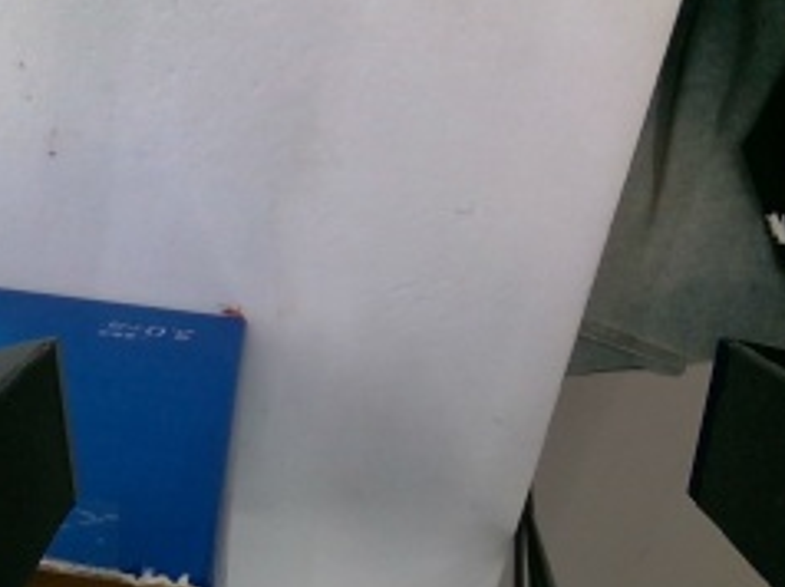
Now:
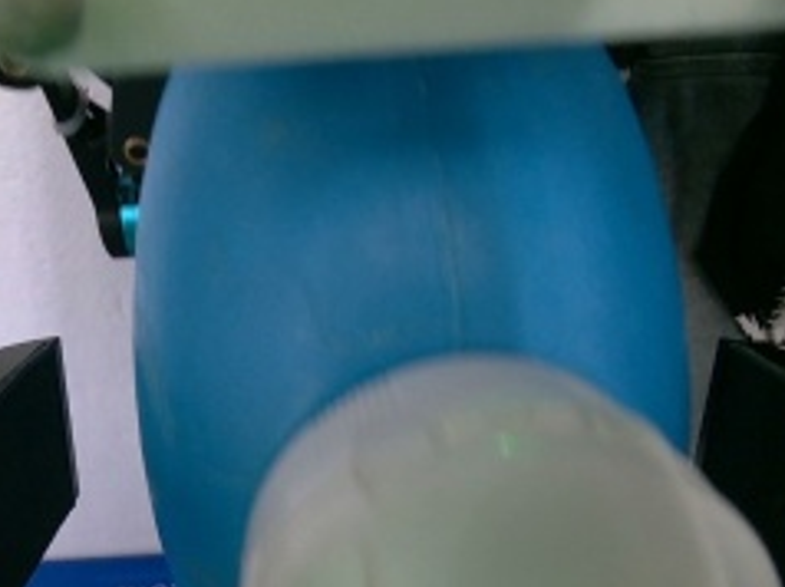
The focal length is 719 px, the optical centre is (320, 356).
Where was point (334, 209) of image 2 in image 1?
out of view
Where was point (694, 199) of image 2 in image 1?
[751, 90]
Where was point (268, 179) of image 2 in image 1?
out of view
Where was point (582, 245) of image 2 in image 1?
out of view
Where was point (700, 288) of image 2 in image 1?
[738, 183]
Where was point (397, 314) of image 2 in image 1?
out of view
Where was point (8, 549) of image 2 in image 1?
on the gripper
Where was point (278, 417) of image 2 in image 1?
out of view
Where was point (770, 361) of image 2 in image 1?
on the gripper
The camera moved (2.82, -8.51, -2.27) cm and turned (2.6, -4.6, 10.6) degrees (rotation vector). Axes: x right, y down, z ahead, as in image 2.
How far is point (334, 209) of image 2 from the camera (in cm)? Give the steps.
In image 1: out of view, so can't triangulate
Depth ≈ 7.1 cm
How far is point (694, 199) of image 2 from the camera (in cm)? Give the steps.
In image 1: (751, 90)
Lens distortion: small
Without the rotation = (751, 90) rotated by (-2.6, 4.6, -10.6) degrees = (768, 32)
Disparity in y = 32 - 199 = -167 px
Pixels from centre = 32 - 356 = -324 px
Depth = (focal length × move down - pixels from centre × move ahead) / disparity = (719 × (-8.51) - (-324) × (-2.27)) / (-167) = (-6118.69 - 735.48) / (-167) = -6854.17 / (-167) = 41.0 cm
